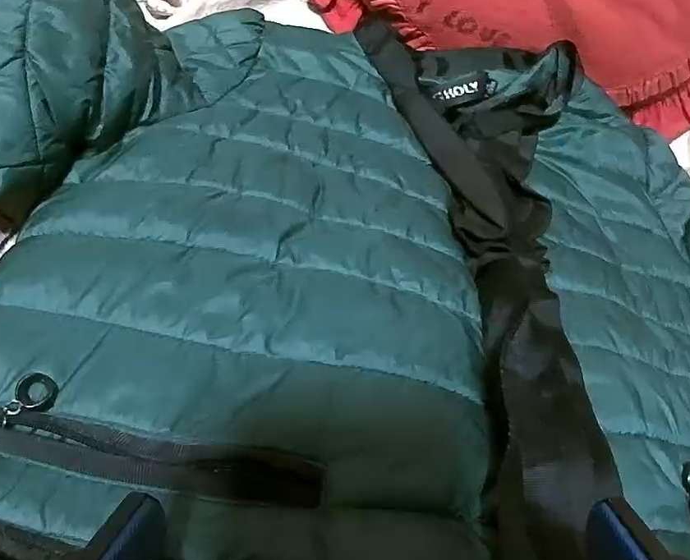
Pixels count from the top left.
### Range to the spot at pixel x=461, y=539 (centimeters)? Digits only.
12.5

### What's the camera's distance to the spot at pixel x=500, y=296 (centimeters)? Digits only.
22.8

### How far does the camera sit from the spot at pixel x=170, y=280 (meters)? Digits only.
0.187

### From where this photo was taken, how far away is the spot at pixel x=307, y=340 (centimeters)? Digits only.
18.0

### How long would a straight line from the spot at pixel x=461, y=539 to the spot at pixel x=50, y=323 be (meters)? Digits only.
0.156

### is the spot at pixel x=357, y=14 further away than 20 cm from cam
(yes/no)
yes

